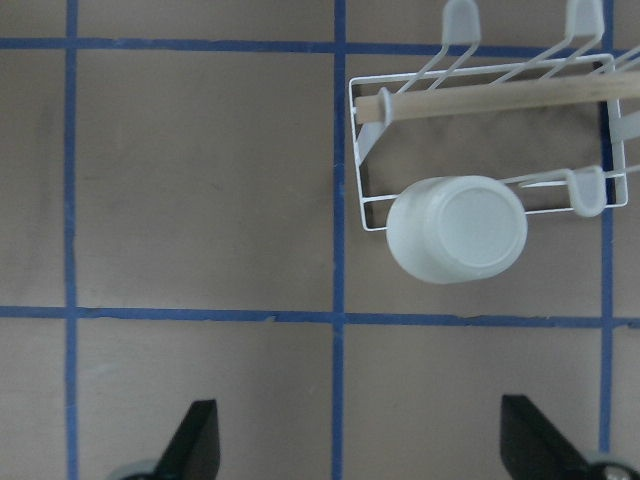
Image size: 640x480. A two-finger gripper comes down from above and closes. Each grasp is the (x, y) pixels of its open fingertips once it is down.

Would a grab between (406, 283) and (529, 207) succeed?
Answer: Yes

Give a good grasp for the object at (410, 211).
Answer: [[451, 298], [455, 162]]

